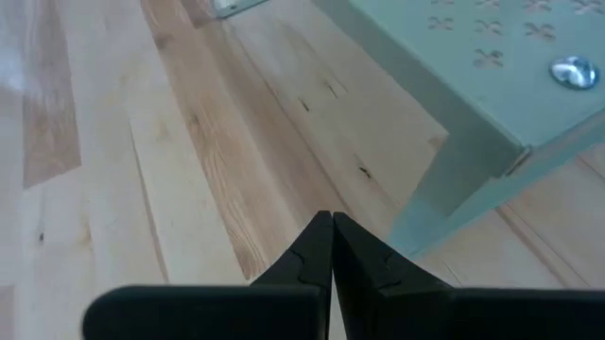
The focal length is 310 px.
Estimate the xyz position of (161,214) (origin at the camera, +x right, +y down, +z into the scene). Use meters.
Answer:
(-0.099, 0.029, 0.214)

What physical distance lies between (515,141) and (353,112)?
0.185m

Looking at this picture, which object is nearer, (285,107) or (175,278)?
(175,278)

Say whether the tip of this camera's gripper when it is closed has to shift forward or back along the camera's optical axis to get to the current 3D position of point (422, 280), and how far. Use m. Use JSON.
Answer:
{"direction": "back", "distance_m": 0.048}

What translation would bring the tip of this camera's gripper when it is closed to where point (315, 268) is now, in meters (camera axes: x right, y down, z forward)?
(-0.008, 0.002, -0.044)

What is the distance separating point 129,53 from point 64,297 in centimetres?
23.4

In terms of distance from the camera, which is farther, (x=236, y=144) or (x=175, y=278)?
(x=236, y=144)

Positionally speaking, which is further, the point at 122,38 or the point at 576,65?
the point at 122,38

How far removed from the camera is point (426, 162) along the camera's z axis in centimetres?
21.3

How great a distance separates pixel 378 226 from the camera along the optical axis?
0.194m

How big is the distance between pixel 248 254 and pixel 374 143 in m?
0.117

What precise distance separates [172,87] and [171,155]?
7.7cm

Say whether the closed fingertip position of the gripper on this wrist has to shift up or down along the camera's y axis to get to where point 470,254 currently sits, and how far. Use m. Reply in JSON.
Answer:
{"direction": "down", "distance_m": 0.029}

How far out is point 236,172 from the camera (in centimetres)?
22.5

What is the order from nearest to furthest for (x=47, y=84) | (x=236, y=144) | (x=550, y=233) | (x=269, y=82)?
(x=550, y=233) < (x=236, y=144) < (x=269, y=82) < (x=47, y=84)

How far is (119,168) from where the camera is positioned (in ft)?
0.783

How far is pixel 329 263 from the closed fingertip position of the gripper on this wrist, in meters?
0.040

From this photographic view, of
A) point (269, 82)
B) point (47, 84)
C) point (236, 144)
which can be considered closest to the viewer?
point (236, 144)

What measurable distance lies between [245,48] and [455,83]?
10.32 inches

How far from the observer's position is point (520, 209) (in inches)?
7.48

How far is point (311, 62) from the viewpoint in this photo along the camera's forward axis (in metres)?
0.275

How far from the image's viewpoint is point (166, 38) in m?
0.318

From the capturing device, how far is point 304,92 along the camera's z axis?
25.8 cm

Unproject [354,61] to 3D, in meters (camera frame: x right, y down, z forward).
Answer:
(0.044, -0.097, 0.270)

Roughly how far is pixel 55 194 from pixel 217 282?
0.154 metres

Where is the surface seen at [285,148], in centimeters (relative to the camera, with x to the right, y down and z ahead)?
(-1.3, -1.8, 23.1)

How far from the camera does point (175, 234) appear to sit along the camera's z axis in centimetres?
20.5
